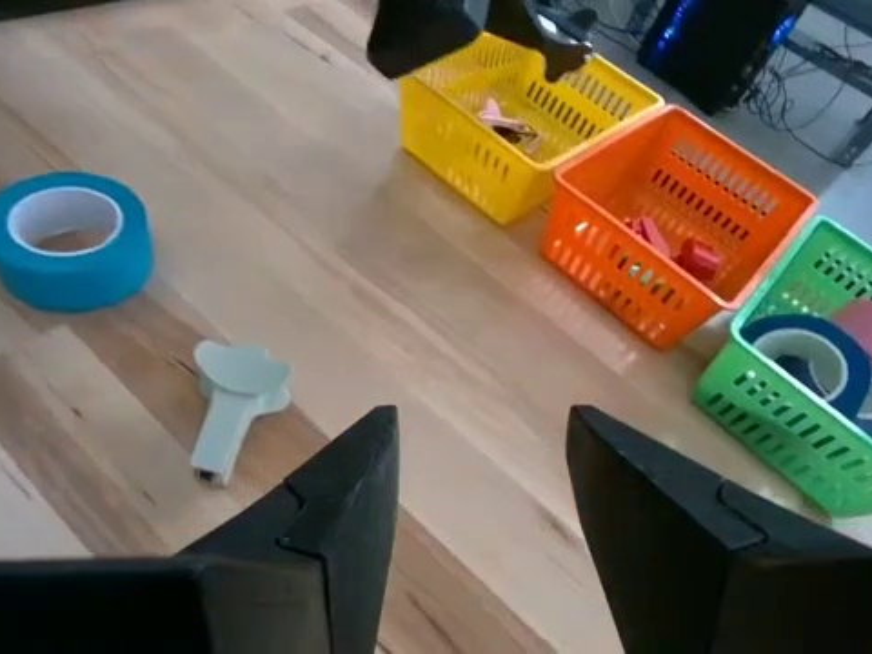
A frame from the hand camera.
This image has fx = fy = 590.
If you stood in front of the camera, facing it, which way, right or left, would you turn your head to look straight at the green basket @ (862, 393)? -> left
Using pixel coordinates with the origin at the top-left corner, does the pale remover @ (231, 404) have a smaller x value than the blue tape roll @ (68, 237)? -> no
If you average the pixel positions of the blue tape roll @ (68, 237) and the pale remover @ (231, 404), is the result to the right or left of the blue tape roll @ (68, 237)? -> right
